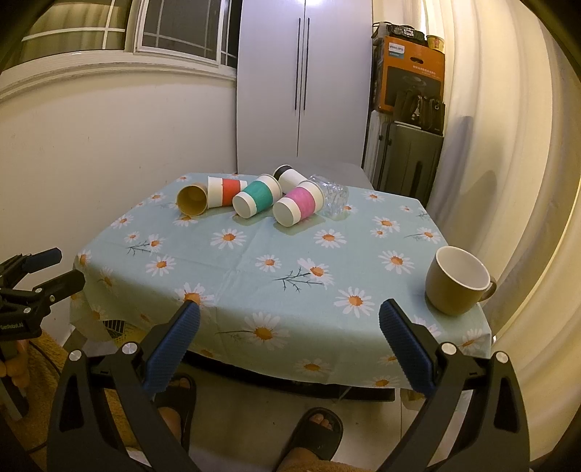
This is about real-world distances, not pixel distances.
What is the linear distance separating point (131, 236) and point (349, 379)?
0.489 m

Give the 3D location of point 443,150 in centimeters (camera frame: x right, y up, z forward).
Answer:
(83.1, 48.1, 90.2)

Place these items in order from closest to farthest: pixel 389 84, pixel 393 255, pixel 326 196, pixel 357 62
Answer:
pixel 393 255, pixel 326 196, pixel 389 84, pixel 357 62

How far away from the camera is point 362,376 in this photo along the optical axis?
271mm

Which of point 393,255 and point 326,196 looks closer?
point 393,255

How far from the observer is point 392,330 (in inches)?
3.52

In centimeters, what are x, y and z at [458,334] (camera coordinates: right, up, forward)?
(23.7, -13.0, 22.1)

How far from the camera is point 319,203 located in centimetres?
44.7

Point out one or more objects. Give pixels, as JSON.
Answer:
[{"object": "brown mug", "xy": [458, 280]}, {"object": "clear glass", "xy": [332, 196]}]

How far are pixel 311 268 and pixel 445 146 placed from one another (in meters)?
1.104

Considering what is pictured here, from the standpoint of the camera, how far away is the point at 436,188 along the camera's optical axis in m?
0.997

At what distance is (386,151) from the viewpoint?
3.668 ft

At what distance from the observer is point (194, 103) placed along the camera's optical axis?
103.7cm

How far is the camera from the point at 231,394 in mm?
502

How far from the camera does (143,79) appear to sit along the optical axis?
2.006ft

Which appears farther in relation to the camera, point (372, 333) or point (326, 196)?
point (326, 196)

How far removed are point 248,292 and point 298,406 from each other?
0.436 metres

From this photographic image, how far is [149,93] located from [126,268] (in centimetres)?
86.4
